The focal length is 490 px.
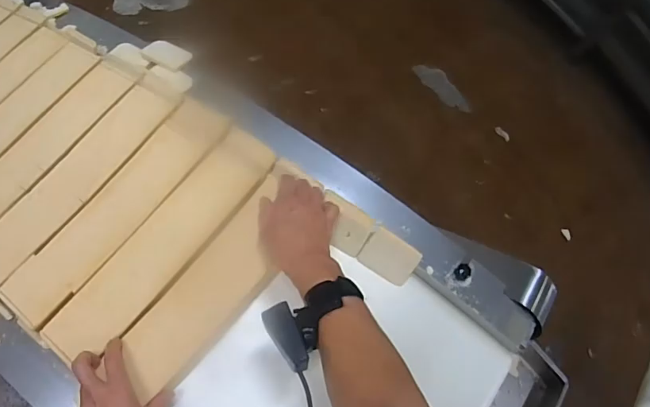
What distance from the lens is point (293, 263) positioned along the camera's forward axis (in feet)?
1.723

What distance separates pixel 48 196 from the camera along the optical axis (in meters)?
0.567

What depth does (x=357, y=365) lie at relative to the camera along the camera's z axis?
0.407 m

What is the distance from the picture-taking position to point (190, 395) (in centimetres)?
54.8

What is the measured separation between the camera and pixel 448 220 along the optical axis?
76.69 inches

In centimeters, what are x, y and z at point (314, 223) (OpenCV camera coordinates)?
(-1.2, 2.4, 57.6)

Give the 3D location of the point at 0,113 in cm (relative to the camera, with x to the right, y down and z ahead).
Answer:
(-47.2, -15.3, 60.7)

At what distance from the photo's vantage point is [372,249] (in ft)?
2.179

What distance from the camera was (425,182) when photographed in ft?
6.482

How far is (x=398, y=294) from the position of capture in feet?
2.191

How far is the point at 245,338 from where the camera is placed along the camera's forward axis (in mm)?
568

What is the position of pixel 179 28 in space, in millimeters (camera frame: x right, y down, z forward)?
(-584, -770, 1945)
